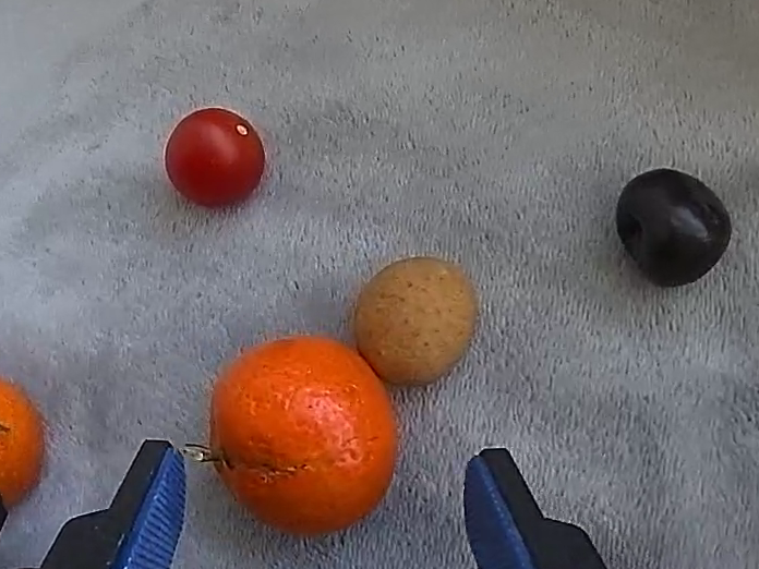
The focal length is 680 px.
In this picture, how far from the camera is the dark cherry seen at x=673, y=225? around 11.9cm
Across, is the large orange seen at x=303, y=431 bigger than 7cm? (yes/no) no
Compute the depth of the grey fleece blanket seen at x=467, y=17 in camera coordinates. around 16.3cm
